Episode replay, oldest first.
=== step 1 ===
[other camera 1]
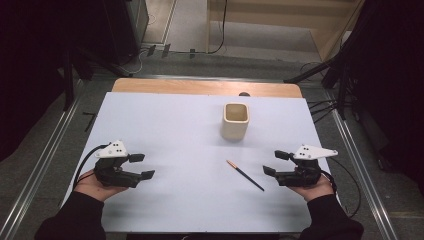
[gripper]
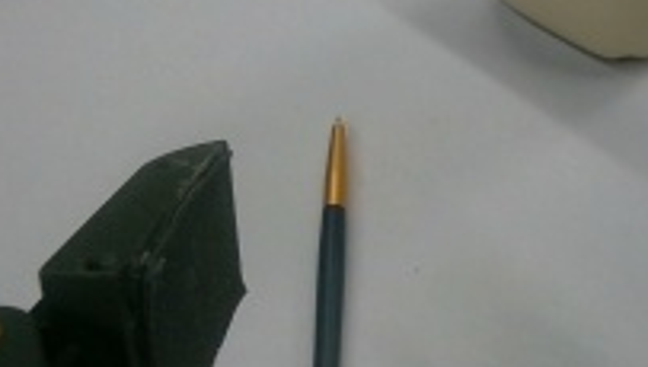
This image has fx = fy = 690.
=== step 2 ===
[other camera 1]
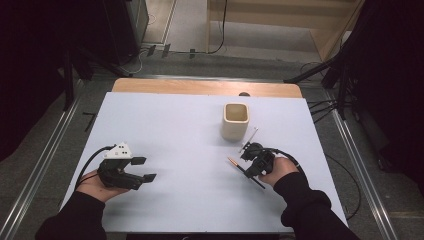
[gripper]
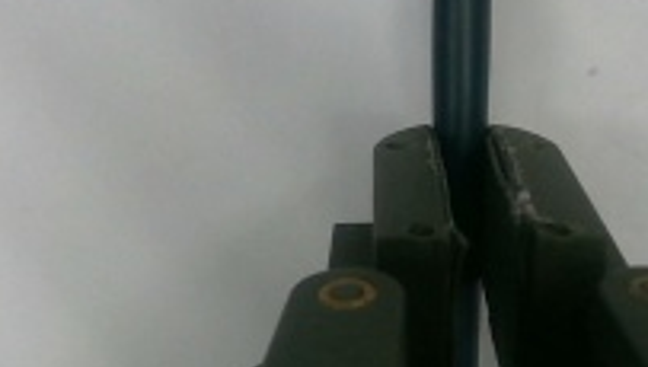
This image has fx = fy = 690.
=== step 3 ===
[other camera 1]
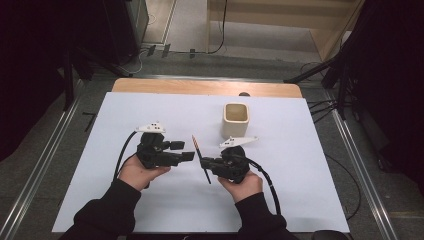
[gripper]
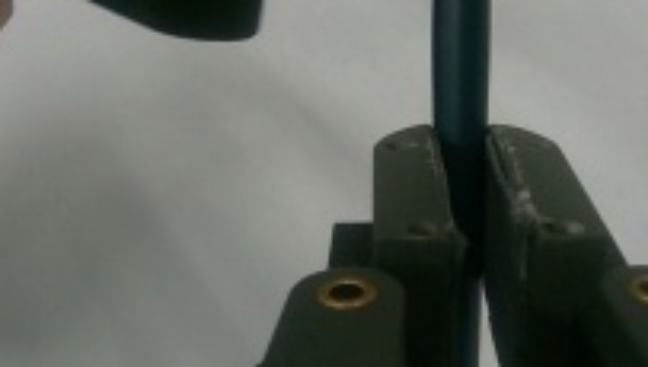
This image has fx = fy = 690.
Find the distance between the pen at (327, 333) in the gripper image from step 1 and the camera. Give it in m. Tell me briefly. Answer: 0.190 metres, roughly.
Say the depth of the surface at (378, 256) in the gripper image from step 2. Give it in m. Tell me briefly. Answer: About 0.076 metres.
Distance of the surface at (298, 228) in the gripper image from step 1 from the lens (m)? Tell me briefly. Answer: 0.218 metres.
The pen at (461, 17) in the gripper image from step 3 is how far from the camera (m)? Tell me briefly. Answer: 0.086 metres.
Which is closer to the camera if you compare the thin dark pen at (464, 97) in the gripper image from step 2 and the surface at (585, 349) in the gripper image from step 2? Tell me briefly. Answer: the surface at (585, 349) in the gripper image from step 2
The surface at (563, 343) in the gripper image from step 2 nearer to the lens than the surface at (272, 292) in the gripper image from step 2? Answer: yes
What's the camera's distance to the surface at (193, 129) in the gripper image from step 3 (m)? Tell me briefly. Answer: 0.293 metres.
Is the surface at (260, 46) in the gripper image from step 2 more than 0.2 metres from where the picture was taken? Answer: no
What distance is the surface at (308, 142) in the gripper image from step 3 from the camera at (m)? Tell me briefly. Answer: Roughly 0.257 metres.
